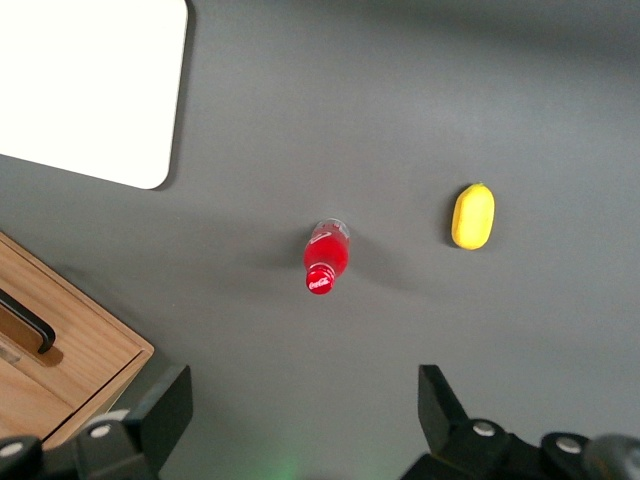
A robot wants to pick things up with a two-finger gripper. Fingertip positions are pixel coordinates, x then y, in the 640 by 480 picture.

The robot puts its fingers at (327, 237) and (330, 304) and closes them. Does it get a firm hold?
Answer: Yes

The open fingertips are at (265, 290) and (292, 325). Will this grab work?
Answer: No

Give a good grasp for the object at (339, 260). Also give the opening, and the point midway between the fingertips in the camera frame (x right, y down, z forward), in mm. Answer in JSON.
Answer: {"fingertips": [[299, 267], [342, 279]], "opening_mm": 46, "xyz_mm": [-4, 35, 406]}

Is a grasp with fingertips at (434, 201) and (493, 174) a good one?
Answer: No

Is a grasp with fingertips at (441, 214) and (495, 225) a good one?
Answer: Yes

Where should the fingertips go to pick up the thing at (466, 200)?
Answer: [[440, 235], [496, 201]]

